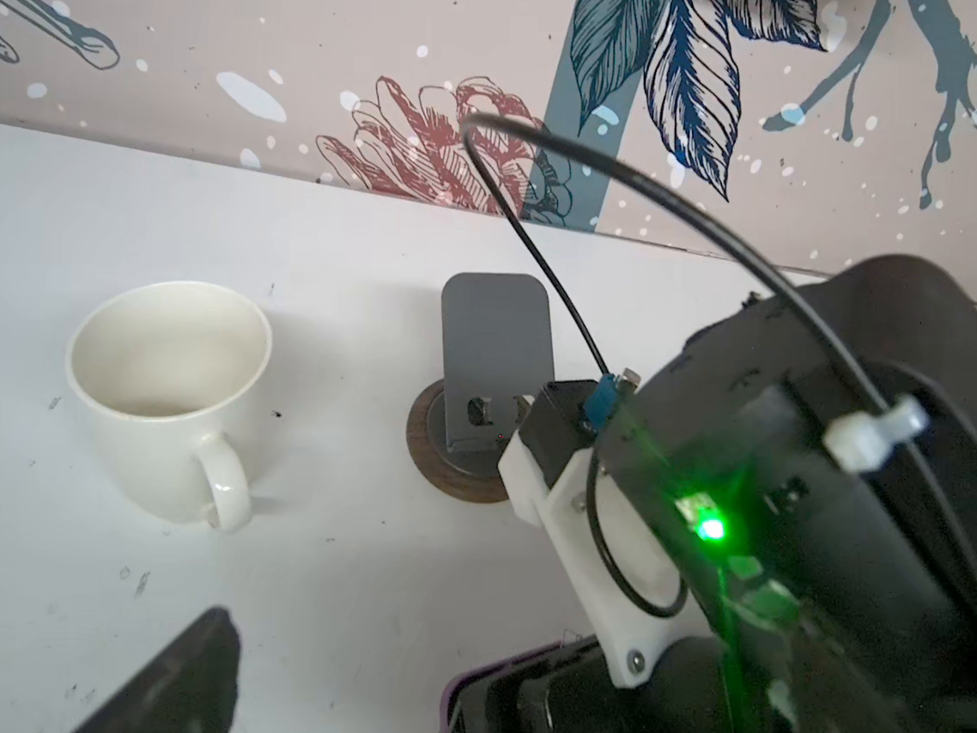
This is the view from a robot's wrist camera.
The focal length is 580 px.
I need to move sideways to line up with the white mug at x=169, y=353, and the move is 170 millimetres to the left.
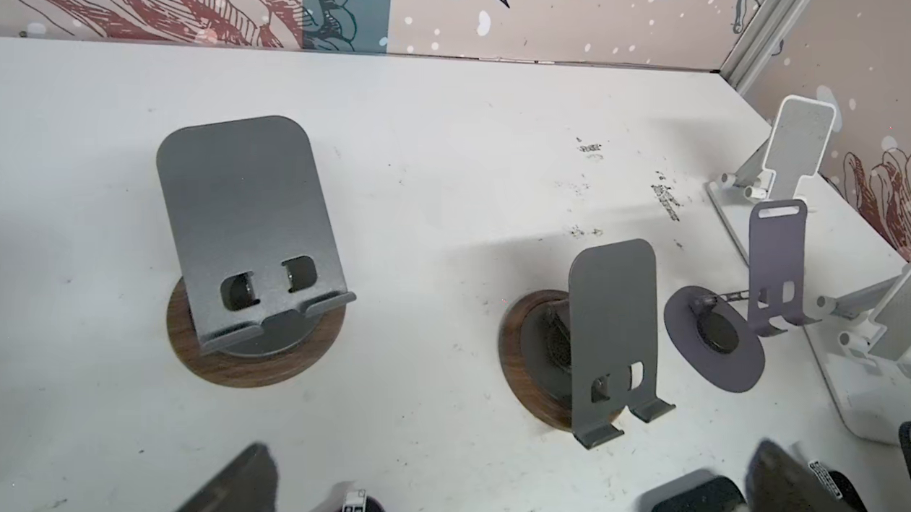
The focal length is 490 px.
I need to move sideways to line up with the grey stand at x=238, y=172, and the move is 131 millimetres to the left.
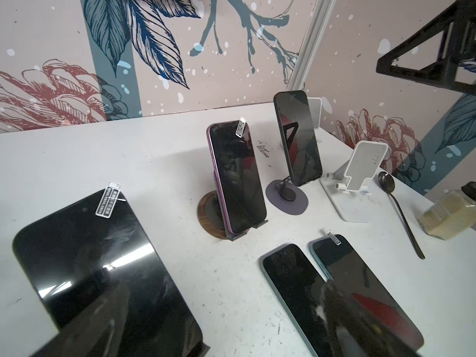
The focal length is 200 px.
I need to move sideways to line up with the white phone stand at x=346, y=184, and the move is 244 millimetres to the right.
